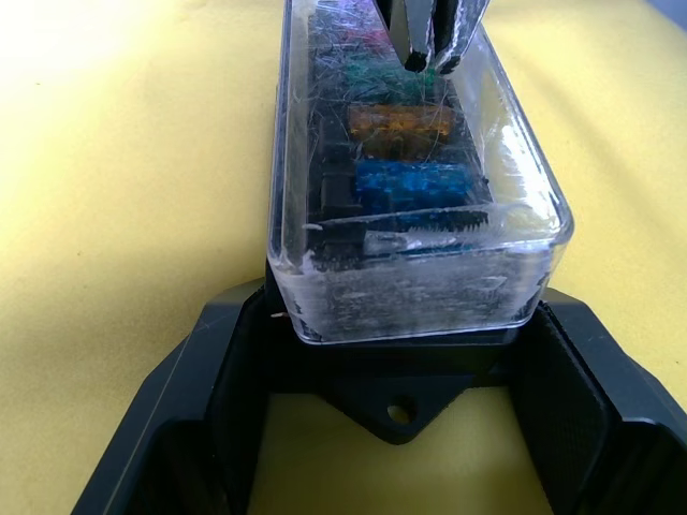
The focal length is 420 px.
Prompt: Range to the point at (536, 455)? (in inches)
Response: 2.9 in

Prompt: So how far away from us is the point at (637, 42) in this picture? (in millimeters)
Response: 172 mm

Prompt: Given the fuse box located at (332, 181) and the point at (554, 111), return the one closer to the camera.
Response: the fuse box located at (332, 181)

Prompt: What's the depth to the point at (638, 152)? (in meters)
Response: 0.130 m

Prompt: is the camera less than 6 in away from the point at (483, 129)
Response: yes

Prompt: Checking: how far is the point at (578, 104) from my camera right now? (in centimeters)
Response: 14.5 cm

